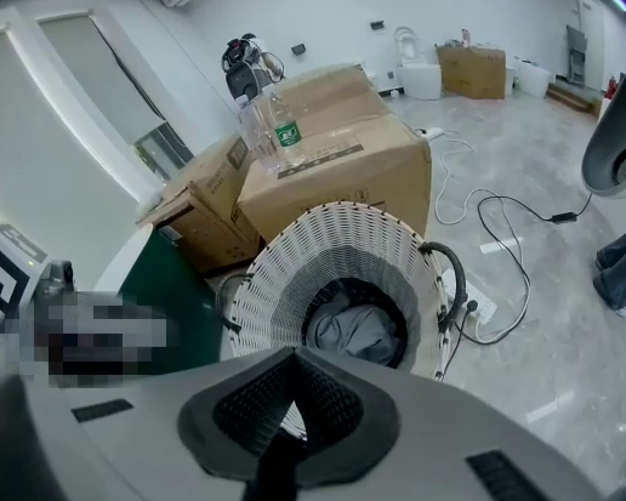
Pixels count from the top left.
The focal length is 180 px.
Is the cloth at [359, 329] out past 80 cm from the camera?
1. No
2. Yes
1
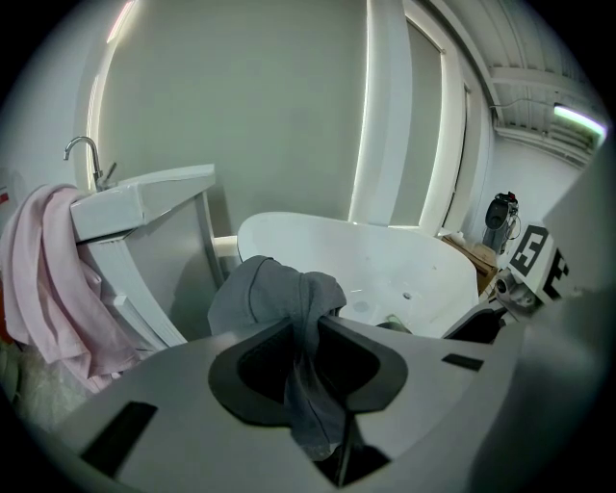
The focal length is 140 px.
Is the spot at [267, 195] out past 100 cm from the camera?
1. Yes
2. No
2
